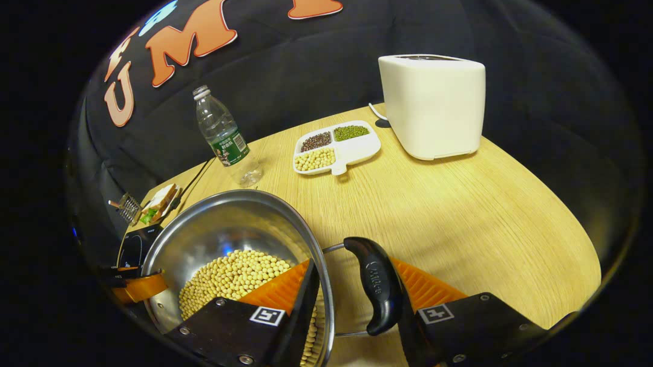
**Question:** What's the distance from my viewpoint to the spot at (x=445, y=256), in centimeters? Number only.
**Answer:** 14.1

**Question:** What's the distance from my viewpoint to the spot at (x=375, y=87), in centimeters? Number only.
**Answer:** 49.3

**Question:** What's the distance from my viewpoint to the spot at (x=298, y=216), in centimeters? Number only.
**Answer:** 14.3

